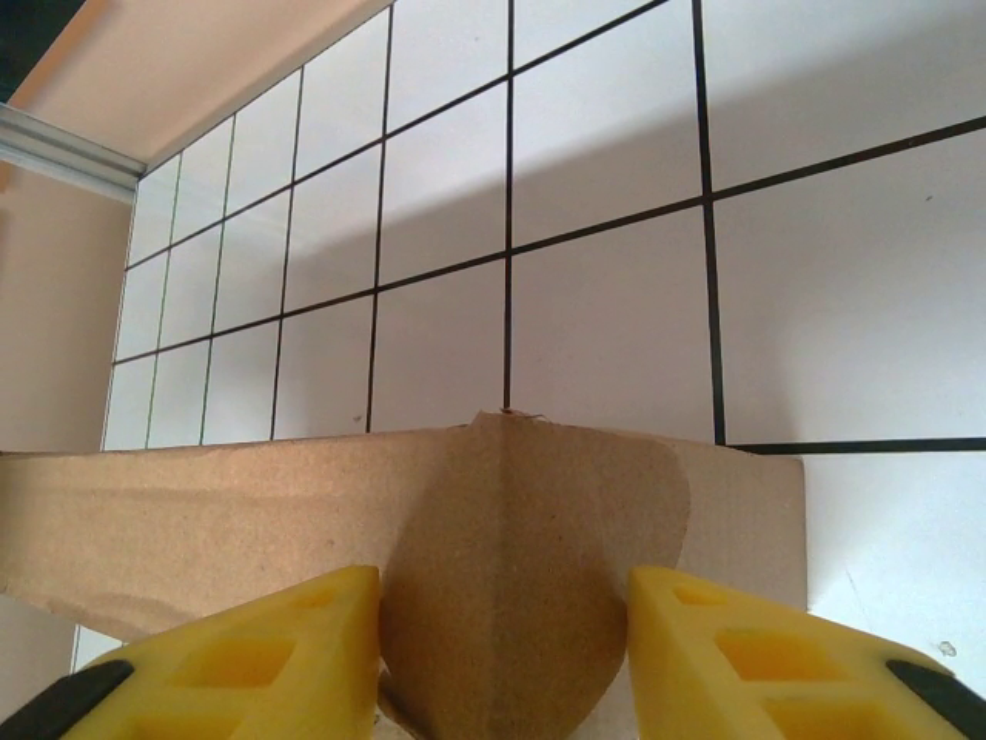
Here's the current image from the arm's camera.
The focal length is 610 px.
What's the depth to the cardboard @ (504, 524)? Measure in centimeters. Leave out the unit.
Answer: 7.7
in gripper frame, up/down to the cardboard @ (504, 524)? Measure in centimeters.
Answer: up by 2.1
